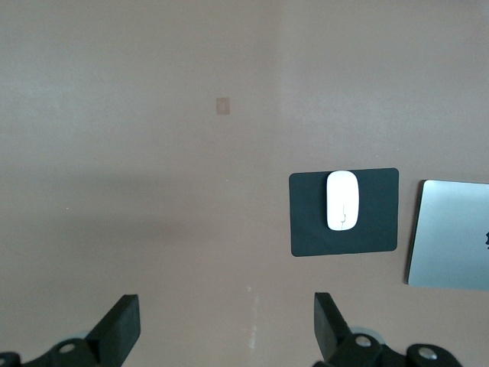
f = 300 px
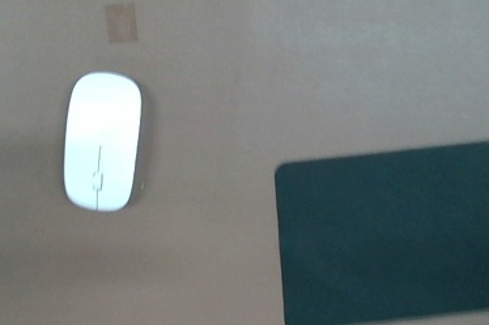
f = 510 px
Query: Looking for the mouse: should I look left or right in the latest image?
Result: Left
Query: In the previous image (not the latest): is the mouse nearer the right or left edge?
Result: Right
